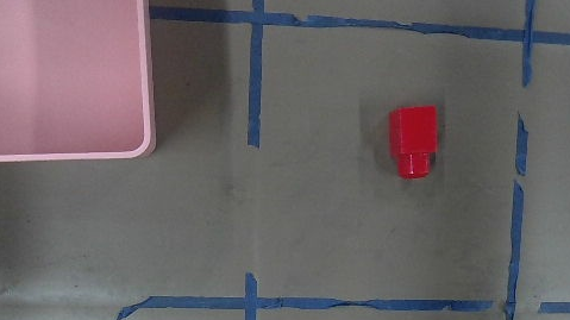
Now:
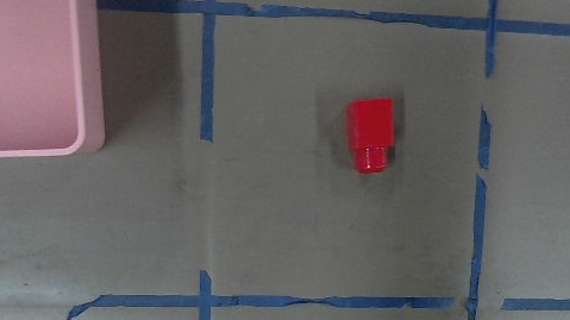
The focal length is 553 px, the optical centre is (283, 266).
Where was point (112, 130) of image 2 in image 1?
[162, 135]
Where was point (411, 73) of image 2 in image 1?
[451, 82]
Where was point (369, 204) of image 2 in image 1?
[410, 208]
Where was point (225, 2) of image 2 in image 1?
[273, 13]
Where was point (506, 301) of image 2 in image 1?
[543, 304]
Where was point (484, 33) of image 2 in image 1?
[521, 44]
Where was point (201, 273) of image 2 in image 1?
[247, 275]
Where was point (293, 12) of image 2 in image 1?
[338, 23]
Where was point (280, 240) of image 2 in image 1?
[324, 244]
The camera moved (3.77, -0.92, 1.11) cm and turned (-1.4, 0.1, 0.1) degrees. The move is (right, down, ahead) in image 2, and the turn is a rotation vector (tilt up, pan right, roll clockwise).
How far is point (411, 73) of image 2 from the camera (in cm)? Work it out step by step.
In image 1: (451, 82)
Lens distortion: small
Corrected for the turn = (451, 82) rotated by (1.4, -0.1, -0.1) degrees = (451, 67)
Shift in x = 451 − 411 = 40 px
Pixels from centre = 451 − 283 = 168 px
Depth = (focal length × move right − pixels from centre × move ahead) ÷ shift = (553 × 3.77 − 168 × 1.11) ÷ 40 = (2084.81 − 186.48) ÷ 40 = 1898.33 ÷ 40 = 47.5 cm
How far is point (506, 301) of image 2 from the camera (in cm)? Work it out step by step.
In image 1: (543, 304)
Lens distortion: small
Corrected for the turn = (543, 304) rotated by (1.4, -0.1, -0.1) degrees = (542, 290)
Shift in x = 542 − 506 = 36 px
Pixels from centre = 542 − 283 = 259 px
Depth = (focal length × move right − pixels from centre × move ahead) ÷ shift = (553 × 3.77 − 259 × 1.11) ÷ 36 = (2084.81 − 287.49) ÷ 36 = 1797.32 ÷ 36 = 49.9 cm
